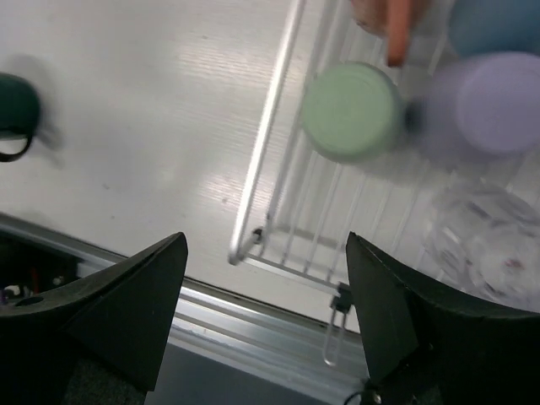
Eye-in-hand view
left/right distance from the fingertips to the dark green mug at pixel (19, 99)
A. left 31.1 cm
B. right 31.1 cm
A.
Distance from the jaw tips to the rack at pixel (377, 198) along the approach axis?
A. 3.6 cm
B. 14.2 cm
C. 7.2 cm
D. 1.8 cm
B.
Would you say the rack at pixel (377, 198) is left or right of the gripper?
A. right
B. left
A.
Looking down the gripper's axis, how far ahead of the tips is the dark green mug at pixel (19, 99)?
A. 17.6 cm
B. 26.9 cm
B.
